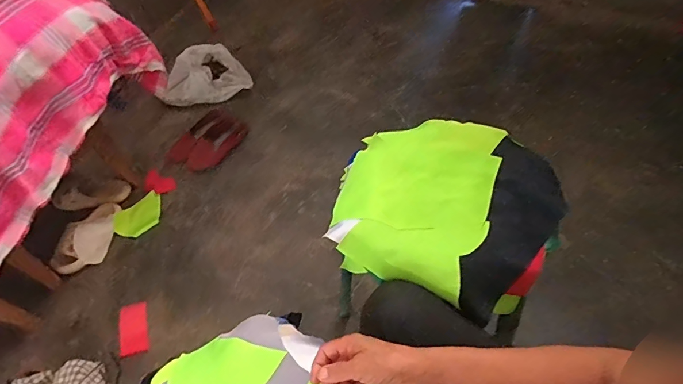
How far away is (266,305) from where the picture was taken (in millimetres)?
1051

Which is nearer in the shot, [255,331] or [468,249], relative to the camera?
[468,249]

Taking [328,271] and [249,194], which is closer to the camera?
[328,271]

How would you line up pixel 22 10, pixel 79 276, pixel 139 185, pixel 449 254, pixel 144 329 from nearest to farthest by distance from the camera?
pixel 449 254 → pixel 22 10 → pixel 144 329 → pixel 79 276 → pixel 139 185

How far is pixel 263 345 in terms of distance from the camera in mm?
654

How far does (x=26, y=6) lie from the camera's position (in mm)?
829

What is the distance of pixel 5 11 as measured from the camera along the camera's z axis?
79.5 cm

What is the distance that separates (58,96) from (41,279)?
1.760ft

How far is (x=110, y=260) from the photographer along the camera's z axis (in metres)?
1.18

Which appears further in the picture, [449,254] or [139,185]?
[139,185]

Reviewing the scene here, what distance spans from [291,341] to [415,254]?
25.8cm

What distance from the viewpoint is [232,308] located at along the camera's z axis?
3.480ft

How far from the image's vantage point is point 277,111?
1.47 m

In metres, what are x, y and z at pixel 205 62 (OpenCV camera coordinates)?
(-0.532, -0.507, 1.644)

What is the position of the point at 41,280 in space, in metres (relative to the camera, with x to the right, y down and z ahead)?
(-0.793, 0.233, 1.110)

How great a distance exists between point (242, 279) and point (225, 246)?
109 mm

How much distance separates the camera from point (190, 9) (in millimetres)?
1849

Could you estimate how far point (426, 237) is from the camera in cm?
59.5

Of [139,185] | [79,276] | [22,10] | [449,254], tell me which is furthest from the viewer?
[139,185]

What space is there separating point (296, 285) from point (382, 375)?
646 mm

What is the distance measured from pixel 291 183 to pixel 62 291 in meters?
0.68

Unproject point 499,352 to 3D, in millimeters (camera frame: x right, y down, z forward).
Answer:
(172, 174, 456)

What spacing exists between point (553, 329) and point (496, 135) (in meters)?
0.32
